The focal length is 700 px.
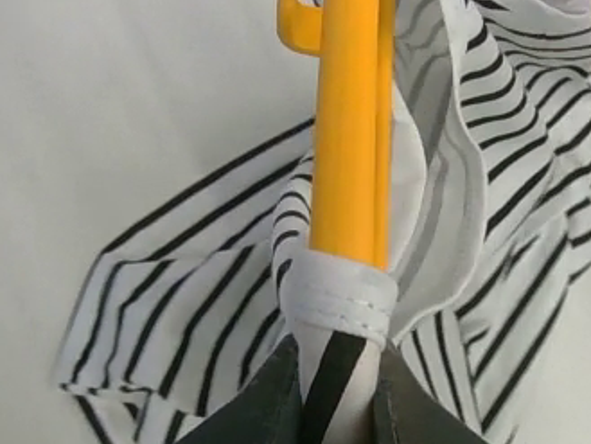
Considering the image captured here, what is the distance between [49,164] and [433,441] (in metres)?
0.332

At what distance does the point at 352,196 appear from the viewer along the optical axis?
0.114 meters

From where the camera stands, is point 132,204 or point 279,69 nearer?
point 132,204

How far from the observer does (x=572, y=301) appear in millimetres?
419

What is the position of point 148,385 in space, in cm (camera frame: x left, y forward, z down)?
(6.3, 30.3, 7.1)

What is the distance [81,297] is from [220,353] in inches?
3.30

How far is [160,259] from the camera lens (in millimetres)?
368

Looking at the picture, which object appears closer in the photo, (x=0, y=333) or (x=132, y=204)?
(x=0, y=333)

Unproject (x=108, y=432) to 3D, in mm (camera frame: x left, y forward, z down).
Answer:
(89, 332, 100)

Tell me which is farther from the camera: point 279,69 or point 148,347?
point 279,69

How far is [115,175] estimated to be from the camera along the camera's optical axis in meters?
0.384

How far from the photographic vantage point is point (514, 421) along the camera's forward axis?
0.377 m

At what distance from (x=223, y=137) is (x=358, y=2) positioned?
0.937ft

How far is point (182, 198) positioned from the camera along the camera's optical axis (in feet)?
1.263

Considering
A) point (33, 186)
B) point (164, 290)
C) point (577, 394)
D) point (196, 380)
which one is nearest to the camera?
point (196, 380)

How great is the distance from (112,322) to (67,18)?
0.611ft

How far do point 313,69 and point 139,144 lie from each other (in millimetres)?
118

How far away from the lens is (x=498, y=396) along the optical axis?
37.6 centimetres

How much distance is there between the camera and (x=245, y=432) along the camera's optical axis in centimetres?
9.1

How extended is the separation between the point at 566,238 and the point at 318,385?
0.353 meters

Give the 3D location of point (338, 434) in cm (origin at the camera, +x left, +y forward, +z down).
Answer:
(-0.7, 10.4, 3.2)

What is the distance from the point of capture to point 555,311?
0.404 metres

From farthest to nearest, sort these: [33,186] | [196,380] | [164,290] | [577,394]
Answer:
[577,394], [33,186], [164,290], [196,380]
